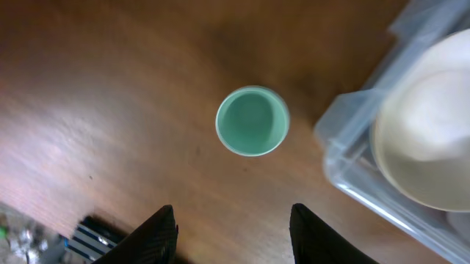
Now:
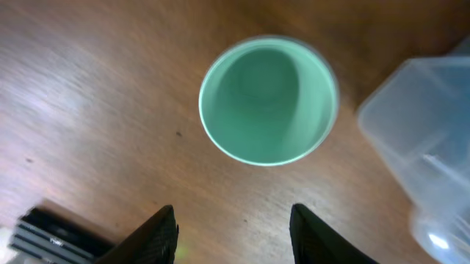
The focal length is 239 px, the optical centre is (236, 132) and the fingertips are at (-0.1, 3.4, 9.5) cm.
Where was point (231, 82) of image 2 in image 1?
[233, 113]
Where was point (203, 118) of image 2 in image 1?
[219, 131]
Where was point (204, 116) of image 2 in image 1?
[219, 129]
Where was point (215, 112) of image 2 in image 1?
[225, 129]
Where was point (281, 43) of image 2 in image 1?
[259, 90]
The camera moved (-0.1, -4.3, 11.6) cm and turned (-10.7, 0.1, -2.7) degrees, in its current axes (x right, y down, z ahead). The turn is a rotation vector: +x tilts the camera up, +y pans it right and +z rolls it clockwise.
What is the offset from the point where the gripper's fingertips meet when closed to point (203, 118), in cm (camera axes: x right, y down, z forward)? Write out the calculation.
In image 1: (219, 131)
Lens distortion: small
Corrected for the turn = (219, 131) rotated by (10.7, -0.1, 2.7) degrees = (219, 85)
Shift in y = 85 - 118 = -33 px
Pixels from centre = 85 - 132 = -47 px
Depth = (focal length × move down - pixels from centre × move ahead) / shift = (239 × (-4.3) - (-47) × 11.6) / (-33) = (-1027.7 - (-545.2)) / (-33) = -482.5 / (-33) = 14.6 cm
Right of the camera = (x - centre x) × depth / focal length = (203 - 236) × 14.6 / 239 = -2.0 cm
Down from the camera = (y - centre y) × depth / focal length = (118 - 132) × 14.6 / 239 = -0.9 cm
From the fingertips = (right, down, depth) - fingertips = (-2.0, -0.9, 14.6) - (-0.1, 3.4, 9.5) = (-1.9, -4.3, 5.1) cm
Would the fingertips close on that exact spot? no
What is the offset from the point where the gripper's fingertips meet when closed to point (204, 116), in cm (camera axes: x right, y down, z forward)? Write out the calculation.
In image 1: (219, 129)
Lens distortion: small
Corrected for the turn = (219, 129) rotated by (10.7, -0.1, 2.7) degrees = (219, 83)
Shift in y = 83 - 116 = -33 px
Pixels from centre = 83 - 132 = -49 px
Depth = (focal length × move down - pixels from centre × move ahead) / shift = (239 × (-4.3) - (-49) × 11.6) / (-33) = (-1027.7 - (-568.4)) / (-33) = -459.3 / (-33) = 13.9 cm
Right of the camera = (x - centre x) × depth / focal length = (204 - 236) × 13.9 / 239 = -1.9 cm
Down from the camera = (y - centre y) × depth / focal length = (116 - 132) × 13.9 / 239 = -0.9 cm
From the fingertips = (right, down, depth) - fingertips = (-1.9, -0.9, 13.9) - (-0.1, 3.4, 9.5) = (-1.8, -4.3, 4.4) cm
Would the fingertips close on that exact spot? no
